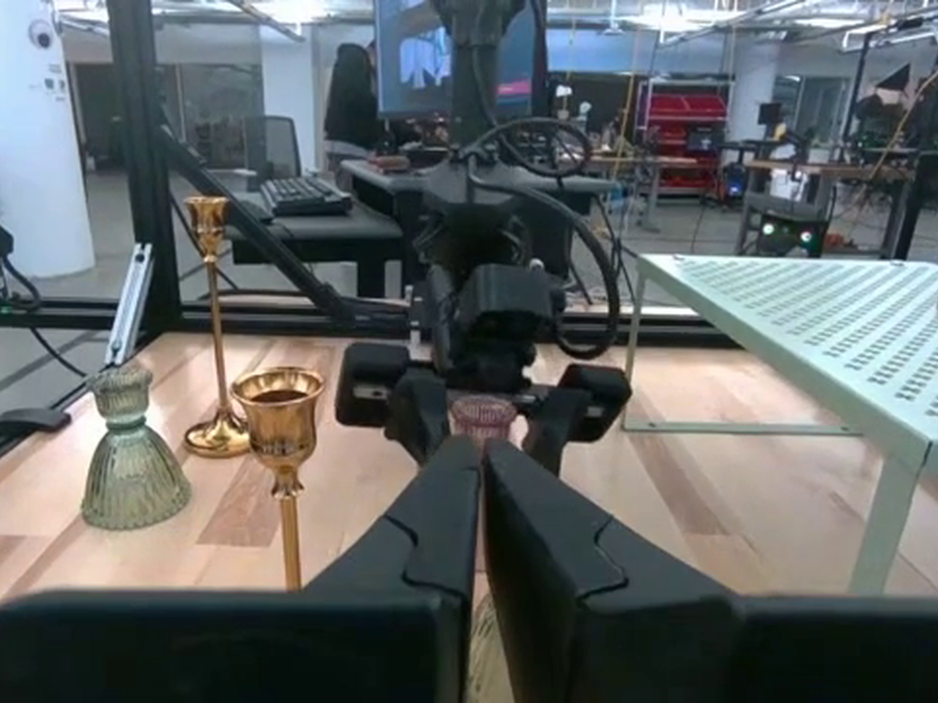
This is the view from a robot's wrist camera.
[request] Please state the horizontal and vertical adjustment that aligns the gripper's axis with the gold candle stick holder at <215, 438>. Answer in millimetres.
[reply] 174 millimeters to the left / 179 millimeters down.
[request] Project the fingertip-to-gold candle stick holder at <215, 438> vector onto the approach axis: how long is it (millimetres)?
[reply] 348 millimeters.
